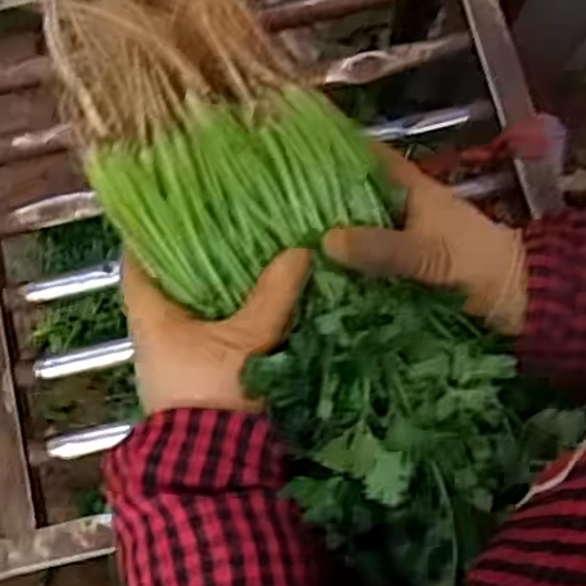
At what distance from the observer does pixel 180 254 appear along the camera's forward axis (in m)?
0.45

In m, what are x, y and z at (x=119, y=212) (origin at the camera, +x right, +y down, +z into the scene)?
(-0.095, -0.044, 0.457)

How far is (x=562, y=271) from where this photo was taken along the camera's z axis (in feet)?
1.48

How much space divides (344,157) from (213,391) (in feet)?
0.50

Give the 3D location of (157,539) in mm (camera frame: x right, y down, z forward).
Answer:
(-61, 111, 366)

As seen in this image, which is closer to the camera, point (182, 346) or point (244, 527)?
point (244, 527)

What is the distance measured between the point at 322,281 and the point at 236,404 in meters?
0.08

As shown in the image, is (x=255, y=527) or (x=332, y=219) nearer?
(x=255, y=527)

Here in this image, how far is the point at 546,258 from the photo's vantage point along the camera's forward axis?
455mm

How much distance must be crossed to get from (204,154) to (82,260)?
13.63 inches

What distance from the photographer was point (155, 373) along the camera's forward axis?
16.69 inches

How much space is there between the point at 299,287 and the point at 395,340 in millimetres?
57

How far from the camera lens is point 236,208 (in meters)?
0.44

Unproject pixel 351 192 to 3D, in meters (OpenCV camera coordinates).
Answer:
(0.032, -0.054, 0.464)

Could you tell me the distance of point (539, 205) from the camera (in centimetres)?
65.1

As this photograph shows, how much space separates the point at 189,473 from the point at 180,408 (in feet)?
0.12

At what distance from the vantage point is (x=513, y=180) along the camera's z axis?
652 millimetres

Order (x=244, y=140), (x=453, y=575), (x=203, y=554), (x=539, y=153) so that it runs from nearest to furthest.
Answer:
(x=203, y=554) < (x=453, y=575) < (x=244, y=140) < (x=539, y=153)

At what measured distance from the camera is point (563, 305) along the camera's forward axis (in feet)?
1.45

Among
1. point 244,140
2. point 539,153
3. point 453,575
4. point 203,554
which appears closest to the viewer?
point 203,554

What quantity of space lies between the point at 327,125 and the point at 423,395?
15.8 centimetres

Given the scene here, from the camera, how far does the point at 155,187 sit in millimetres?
453
